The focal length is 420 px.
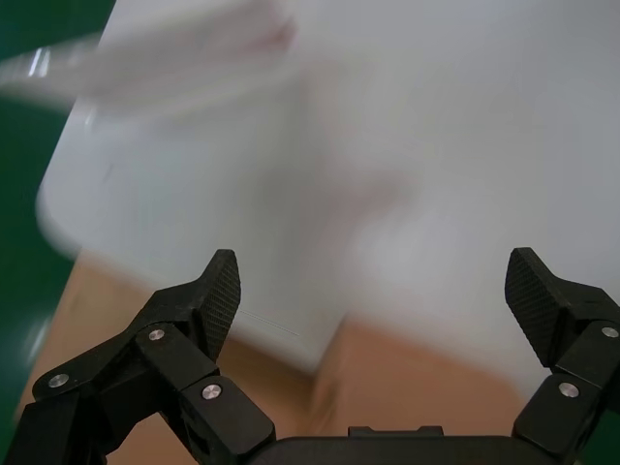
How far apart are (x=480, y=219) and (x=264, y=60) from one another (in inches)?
9.84

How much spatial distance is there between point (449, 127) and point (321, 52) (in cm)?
13.5

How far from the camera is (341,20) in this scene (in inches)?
14.46

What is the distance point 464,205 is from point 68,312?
392 mm

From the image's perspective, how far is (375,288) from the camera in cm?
41.3

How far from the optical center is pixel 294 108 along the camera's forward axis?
0.381 metres

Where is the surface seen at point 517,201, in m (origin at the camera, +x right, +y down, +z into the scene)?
(0.204, -0.031, 0.400)

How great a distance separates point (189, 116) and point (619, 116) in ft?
1.326

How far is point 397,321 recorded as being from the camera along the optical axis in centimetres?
41.9

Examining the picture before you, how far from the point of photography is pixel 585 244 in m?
0.410

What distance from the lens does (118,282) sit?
40.8 centimetres

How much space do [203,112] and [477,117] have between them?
249mm

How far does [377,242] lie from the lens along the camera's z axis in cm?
40.5

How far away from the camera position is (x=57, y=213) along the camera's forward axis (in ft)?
1.302

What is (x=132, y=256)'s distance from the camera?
15.89 inches

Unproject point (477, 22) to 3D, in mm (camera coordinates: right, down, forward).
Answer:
(150, -188, 368)

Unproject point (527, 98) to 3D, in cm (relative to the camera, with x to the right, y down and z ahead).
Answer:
(20.3, -12.6, 38.0)

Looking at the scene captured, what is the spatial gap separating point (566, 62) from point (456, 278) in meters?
0.227
